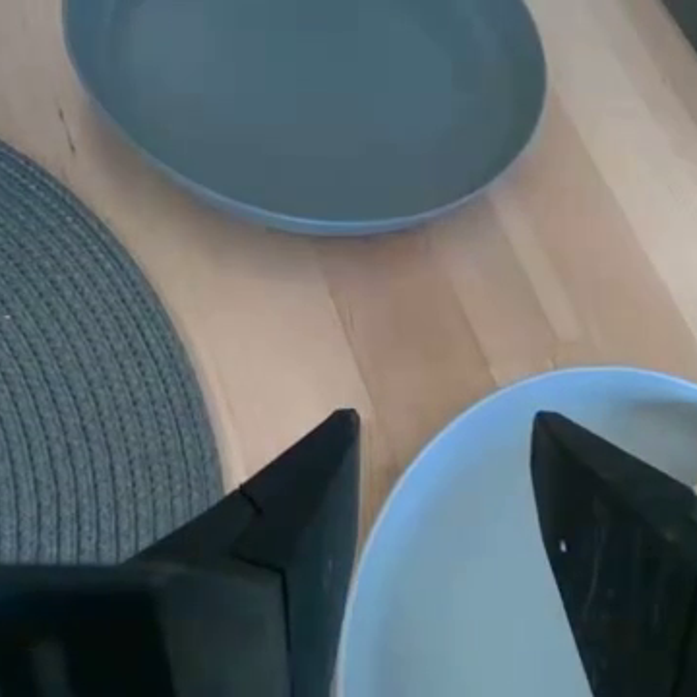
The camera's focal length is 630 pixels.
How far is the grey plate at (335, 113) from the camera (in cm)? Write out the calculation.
Physical size ≈ 17.0 cm
Edges: (109, 118), (539, 118)
Size in pixels = 539 - 109 = 430 px
Depth = focal length * physical size / size in pixels = 630 * 17.0 / 430 = 24.9 cm
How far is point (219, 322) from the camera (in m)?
0.214
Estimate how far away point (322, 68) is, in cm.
26.5
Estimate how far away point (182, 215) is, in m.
0.227
